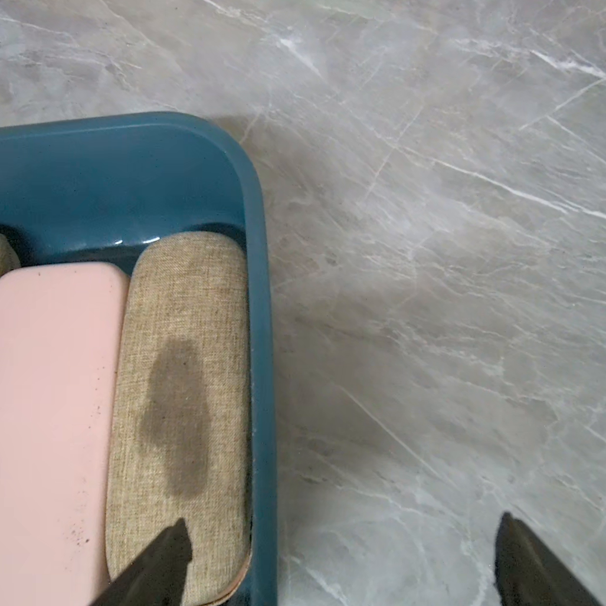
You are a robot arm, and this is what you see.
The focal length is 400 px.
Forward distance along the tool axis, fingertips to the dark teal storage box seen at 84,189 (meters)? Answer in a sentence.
Projected onto the approach axis, the distance from the fingertips to the dark teal storage box seen at 84,189 comes to 0.150 m.
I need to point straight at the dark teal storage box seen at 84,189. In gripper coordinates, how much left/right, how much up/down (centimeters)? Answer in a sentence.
Aligning the claw with the dark teal storage box seen at 84,189 in the gripper's frame takes 13.1 cm left and 5.3 cm up.
